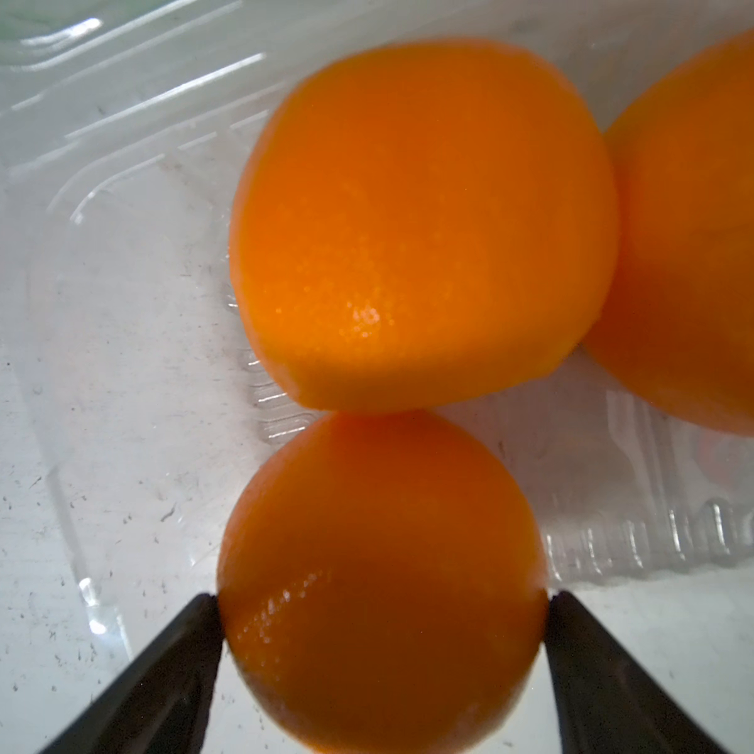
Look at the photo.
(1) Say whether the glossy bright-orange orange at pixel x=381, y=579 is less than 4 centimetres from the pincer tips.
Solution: yes
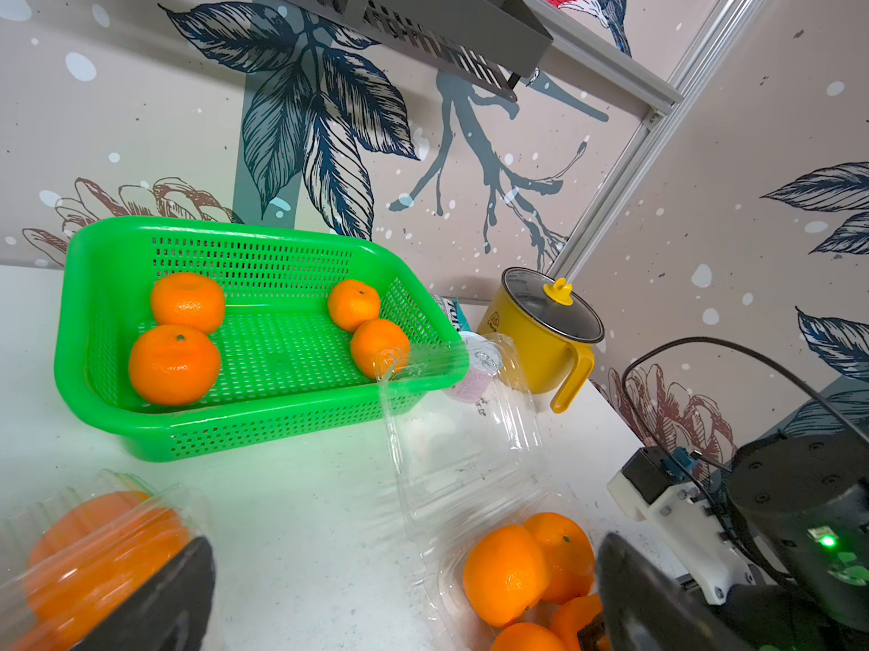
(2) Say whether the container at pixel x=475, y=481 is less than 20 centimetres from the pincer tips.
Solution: no
